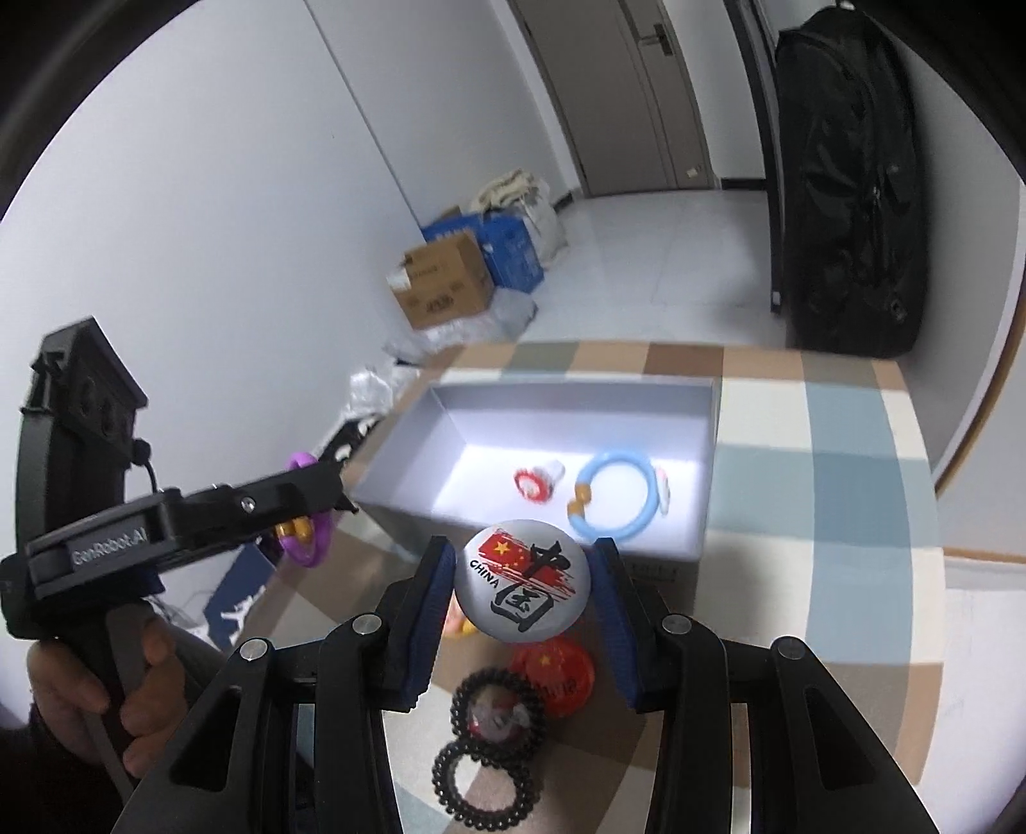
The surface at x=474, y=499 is 0.0 cm above the table.
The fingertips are 7.5 cm off the table.
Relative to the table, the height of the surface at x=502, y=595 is 8.9 cm.
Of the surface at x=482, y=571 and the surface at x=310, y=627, the surface at x=482, y=571 is higher.
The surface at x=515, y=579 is 8.8 cm above the table.
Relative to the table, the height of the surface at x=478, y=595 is 9.1 cm.
